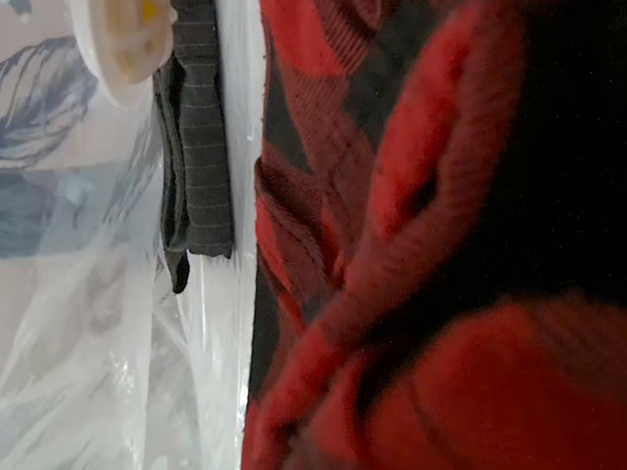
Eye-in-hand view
depth of pixel (x=147, y=135)
Give it in millimeters. 617 millimetres
depth of pixel (x=85, y=101)
Give it in millimeters. 589 millimetres
depth of pixel (x=6, y=223)
Give it in millimeters. 591 millimetres
depth of pixel (x=58, y=389)
Give it in millimeters. 647 millimetres
depth of pixel (x=21, y=350)
Give it in millimeters. 624 millimetres
